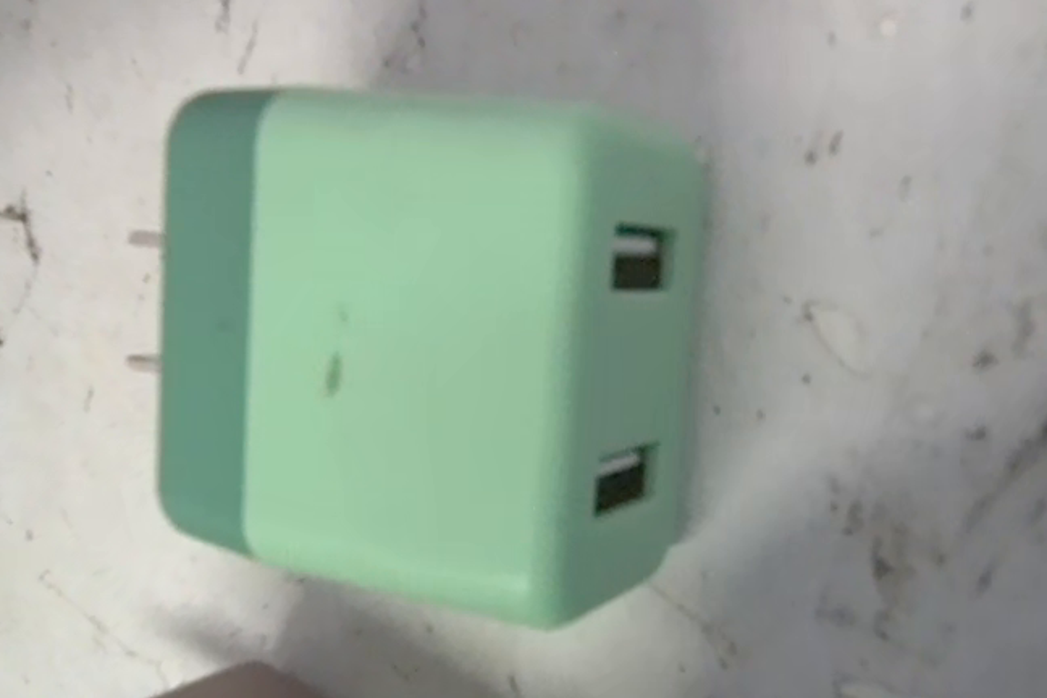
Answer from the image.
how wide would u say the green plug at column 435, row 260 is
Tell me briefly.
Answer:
49 millimetres wide.
